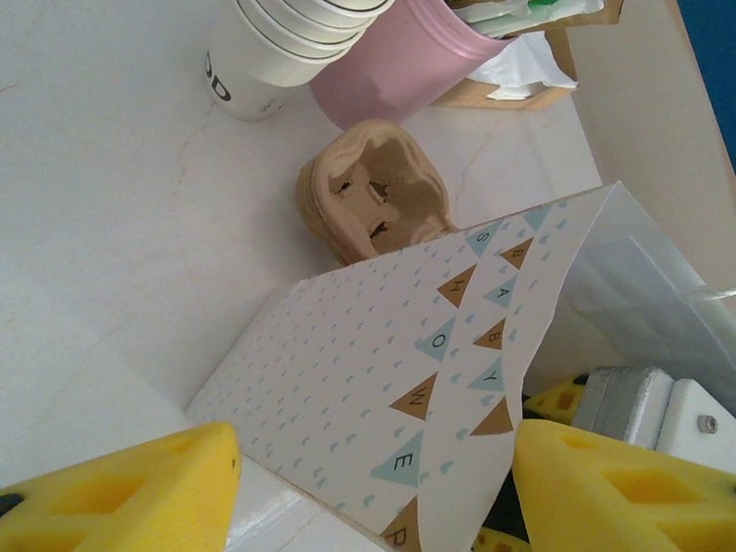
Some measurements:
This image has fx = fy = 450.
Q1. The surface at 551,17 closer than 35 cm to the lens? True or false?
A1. True

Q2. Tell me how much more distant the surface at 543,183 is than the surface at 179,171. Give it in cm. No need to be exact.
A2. 23

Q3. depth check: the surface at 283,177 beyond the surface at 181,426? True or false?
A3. True

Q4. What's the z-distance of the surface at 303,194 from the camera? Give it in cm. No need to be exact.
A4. 32

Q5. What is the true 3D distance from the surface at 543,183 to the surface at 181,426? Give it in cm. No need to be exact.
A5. 48

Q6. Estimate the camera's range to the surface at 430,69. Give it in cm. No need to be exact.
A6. 33

